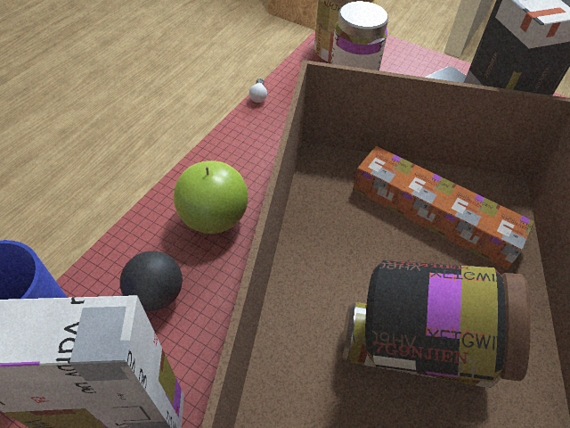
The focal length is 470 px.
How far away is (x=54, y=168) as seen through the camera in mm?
1530

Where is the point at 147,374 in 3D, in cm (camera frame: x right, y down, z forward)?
(-8.3, 9.7, 28.5)

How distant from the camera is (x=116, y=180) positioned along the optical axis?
4.945 feet

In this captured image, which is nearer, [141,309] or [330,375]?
[141,309]

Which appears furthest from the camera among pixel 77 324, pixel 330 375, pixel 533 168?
pixel 533 168

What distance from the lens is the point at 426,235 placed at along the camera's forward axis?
0.520 meters

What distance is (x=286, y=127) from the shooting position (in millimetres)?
449

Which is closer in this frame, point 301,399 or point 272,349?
point 301,399

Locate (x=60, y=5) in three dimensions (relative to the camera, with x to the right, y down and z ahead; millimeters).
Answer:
(-1005, -931, 2124)

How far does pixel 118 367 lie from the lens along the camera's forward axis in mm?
249

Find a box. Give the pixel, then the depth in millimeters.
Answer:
[443,207], 495 millimeters

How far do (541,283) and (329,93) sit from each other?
31.0 centimetres

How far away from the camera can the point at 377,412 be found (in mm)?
404

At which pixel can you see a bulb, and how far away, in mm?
(258, 91), 636 mm

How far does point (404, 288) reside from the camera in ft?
1.067

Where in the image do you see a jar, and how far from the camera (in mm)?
[448, 320], 308 mm

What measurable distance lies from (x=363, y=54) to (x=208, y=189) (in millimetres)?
250

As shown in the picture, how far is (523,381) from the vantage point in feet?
1.388

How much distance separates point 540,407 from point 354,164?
324 mm

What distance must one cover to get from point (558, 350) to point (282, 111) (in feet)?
1.415
